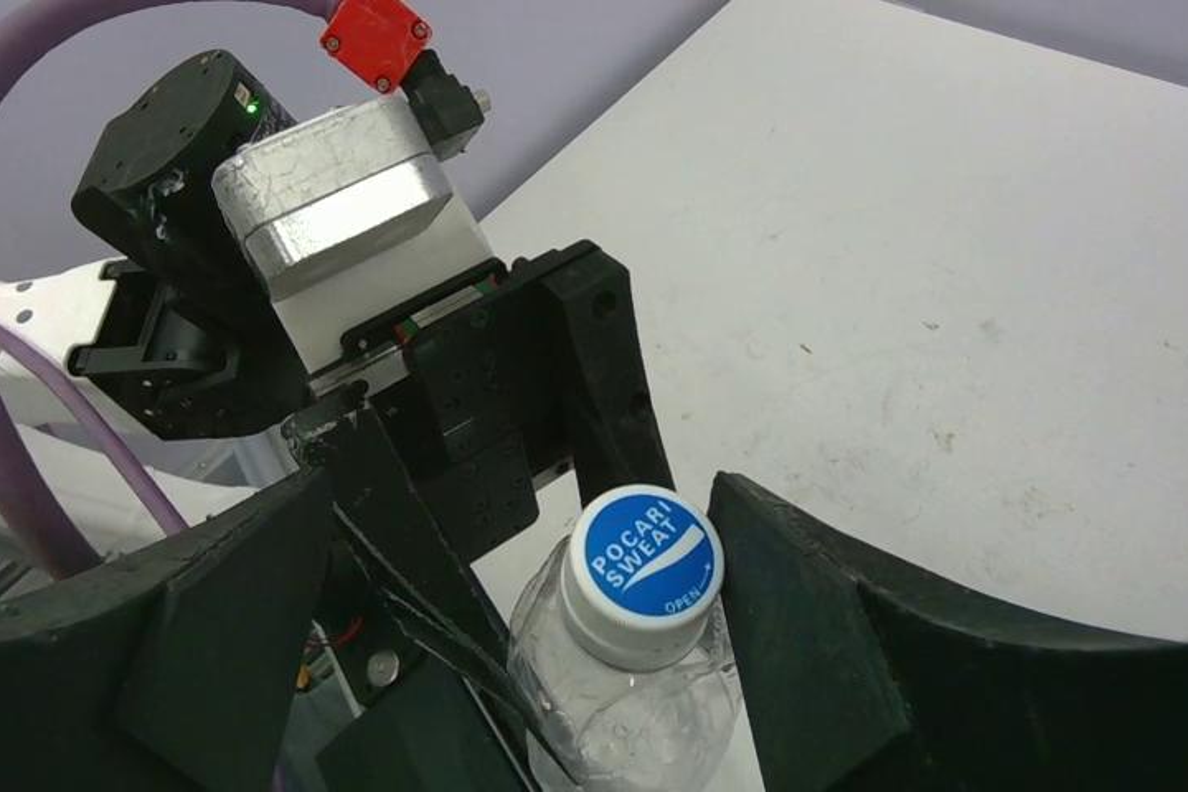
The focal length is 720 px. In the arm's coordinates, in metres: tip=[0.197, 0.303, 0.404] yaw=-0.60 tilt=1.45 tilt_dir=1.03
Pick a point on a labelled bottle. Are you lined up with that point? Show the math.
Labelled bottle: at (621, 664)
Going straight down, the gripper lands at: (779, 729)
Offset right in the image: about 0.013 m (measured parallel to the ground, though from here the point appears left of the landing spot)
Offset up in the image: about -0.033 m (measured parallel to the ground, though from here the point appears above the landing spot)
Image right, in the arm's axes = (cos(yaw), sin(yaw)) = (cos(-0.60), sin(-0.60)) = (0.825, -0.565)
Image up, in the arm's axes = (-sin(yaw), cos(yaw)) = (0.565, 0.825)
Move = offset right * image right + offset up * image up = 0.013 * (0.825, -0.565) + (-0.033) * (0.565, 0.825) = (-0.008, -0.035) m
New position = tip + move = (0.197, 0.303) + (-0.008, -0.035) = (0.189, 0.268) m
Length of the move = sqrt((-0.008)^2 + (-0.035)^2) = 0.036 m
Lined up (within 0.02 m)? 0.036 >= 0.02, so no
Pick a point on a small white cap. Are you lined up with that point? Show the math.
Small white cap: at (645, 565)
Going straight down, the gripper lands at: (779, 729)
Offset right in the image: about 0.025 m (measured parallel to the ground, though from here the point appears left of the landing spot)
Offset up in the image: about -0.021 m (measured parallel to the ground, though from here the point appears above the landing spot)
Image right, in the arm's axes = (cos(yaw), sin(yaw)) = (cos(-0.60), sin(-0.60)) = (0.825, -0.565)
Image up, in the arm's axes = (-sin(yaw), cos(yaw)) = (0.565, 0.825)
Move = offset right * image right + offset up * image up = 0.025 * (0.825, -0.565) + (-0.021) * (0.565, 0.825) = (0.009, -0.031) m
New position = tip + move = (0.197, 0.303) + (0.009, -0.031) = (0.206, 0.272) m
Length of the move = sqrt(0.009^2 + (-0.031)^2) = 0.032 m
Lined up (within 0.02 m)? 0.032 >= 0.02, so no
